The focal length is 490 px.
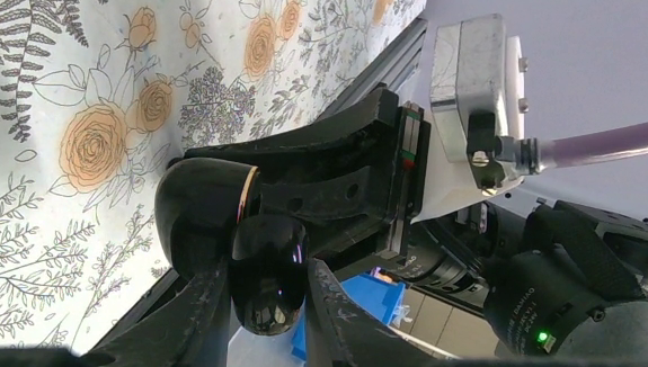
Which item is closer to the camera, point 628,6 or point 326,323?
point 326,323

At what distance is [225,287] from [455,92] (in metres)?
0.102

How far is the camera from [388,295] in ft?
2.205

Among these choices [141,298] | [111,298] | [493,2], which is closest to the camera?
[111,298]

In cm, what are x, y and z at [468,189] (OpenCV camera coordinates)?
(5.6, 0.3, 19.7)

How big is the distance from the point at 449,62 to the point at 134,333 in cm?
14.1

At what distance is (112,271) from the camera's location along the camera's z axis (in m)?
0.248

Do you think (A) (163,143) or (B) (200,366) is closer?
(B) (200,366)

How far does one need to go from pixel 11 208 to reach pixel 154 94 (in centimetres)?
8.9

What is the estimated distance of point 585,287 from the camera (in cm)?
21.6

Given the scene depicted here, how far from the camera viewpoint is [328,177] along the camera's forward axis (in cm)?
25.0

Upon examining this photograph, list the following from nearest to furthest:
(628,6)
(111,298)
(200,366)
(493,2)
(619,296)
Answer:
(200,366)
(619,296)
(111,298)
(628,6)
(493,2)

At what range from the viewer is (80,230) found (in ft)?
0.706

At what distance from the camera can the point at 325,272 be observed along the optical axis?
0.129m

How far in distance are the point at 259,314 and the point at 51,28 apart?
0.429 feet

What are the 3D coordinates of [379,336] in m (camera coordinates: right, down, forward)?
(0.010, 0.027, 0.087)

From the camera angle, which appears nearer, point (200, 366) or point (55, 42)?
point (200, 366)

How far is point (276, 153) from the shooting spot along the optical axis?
9.88 inches

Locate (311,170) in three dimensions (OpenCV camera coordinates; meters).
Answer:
(-0.007, -0.006, 0.254)

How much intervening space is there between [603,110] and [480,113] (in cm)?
70.8

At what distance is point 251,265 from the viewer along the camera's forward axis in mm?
122

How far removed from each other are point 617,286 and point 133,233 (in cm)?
23.0

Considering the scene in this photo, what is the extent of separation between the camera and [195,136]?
283 mm
